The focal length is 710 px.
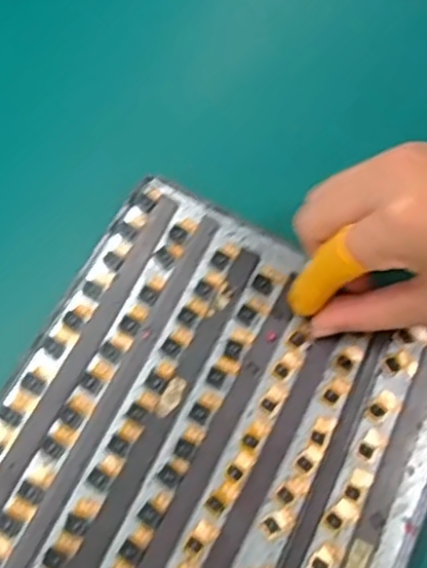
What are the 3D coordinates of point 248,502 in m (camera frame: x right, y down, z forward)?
(0.014, 0.089, 0.317)

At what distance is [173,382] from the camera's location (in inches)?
12.92

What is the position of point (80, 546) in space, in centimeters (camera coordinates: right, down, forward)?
(-5.4, 10.4, 31.1)

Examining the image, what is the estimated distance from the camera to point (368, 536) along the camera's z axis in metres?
0.31

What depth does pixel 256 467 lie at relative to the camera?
320 millimetres

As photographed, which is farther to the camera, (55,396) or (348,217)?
(55,396)

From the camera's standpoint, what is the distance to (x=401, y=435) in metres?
0.33

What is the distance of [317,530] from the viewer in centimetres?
31.4

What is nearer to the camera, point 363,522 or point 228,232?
point 363,522

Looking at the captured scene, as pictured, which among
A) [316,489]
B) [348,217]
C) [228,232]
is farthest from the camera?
[228,232]

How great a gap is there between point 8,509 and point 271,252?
16.0 centimetres

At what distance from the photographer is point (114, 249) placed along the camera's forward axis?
347mm

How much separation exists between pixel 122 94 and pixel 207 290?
0.22 meters

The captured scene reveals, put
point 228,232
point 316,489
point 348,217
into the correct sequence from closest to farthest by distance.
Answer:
point 348,217
point 316,489
point 228,232

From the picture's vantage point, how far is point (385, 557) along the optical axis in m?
0.31

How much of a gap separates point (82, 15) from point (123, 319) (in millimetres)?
257

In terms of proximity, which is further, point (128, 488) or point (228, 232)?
point (228, 232)

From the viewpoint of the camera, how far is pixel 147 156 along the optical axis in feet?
1.71

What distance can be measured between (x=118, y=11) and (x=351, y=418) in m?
0.32

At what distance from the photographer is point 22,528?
0.31m

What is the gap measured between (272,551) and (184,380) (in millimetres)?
77

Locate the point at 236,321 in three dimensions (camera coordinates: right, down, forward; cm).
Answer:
(1.1, 1.6, 33.8)

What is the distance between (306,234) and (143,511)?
0.13 meters
